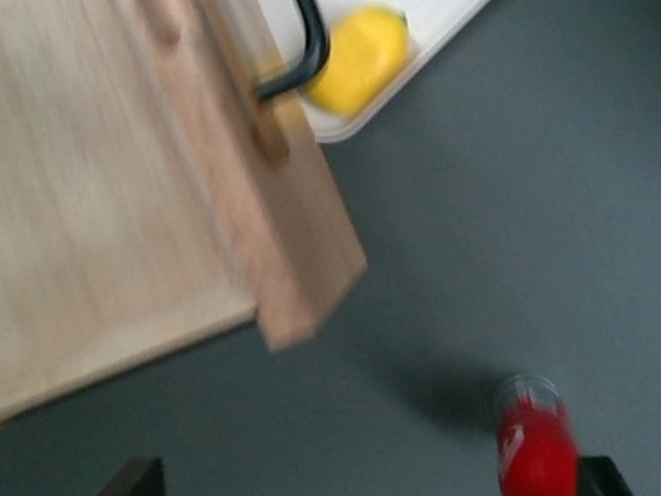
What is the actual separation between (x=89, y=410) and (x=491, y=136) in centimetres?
37.7

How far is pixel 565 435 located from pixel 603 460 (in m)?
0.331

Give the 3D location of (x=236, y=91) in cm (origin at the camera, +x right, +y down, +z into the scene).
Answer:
(-2.9, -4.9, 22.2)

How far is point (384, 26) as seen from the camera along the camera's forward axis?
0.447 m

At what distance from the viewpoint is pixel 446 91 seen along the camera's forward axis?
0.486 meters

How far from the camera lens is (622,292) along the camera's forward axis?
484 millimetres

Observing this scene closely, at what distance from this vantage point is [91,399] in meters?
0.573

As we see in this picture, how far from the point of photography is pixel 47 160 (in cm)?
30.8

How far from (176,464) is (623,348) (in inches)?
14.00

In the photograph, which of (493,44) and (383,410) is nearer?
(493,44)

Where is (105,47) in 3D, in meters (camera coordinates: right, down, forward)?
(-0.092, -0.083, 0.298)

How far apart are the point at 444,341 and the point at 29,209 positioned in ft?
1.004

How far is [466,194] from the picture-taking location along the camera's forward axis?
494mm

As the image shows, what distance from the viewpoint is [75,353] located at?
31.4cm

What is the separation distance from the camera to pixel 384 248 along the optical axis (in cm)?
51.2

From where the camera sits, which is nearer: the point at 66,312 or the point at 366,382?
the point at 66,312

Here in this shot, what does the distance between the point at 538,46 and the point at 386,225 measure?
0.166m

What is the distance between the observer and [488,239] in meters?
0.497

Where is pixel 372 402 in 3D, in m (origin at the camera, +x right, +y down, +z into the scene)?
(0.033, 0.117, 0.531)

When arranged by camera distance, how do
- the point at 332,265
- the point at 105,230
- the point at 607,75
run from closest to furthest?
1. the point at 332,265
2. the point at 105,230
3. the point at 607,75

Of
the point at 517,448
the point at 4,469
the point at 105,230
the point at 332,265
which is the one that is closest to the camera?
the point at 332,265

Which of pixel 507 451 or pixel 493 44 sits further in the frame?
pixel 493 44

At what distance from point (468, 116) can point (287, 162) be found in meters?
0.269
